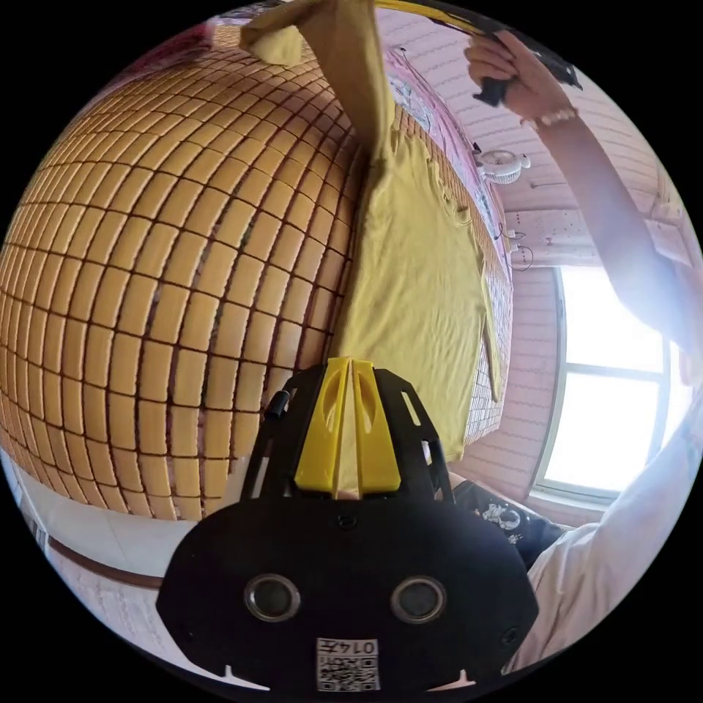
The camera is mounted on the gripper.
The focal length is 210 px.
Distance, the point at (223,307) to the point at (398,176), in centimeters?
About 36.0 centimeters.
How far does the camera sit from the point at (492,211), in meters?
About 0.890 meters.
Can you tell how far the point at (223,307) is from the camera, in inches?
About 6.0 inches.
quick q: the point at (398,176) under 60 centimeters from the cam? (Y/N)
Y.
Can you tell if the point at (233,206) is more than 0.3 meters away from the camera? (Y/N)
N.
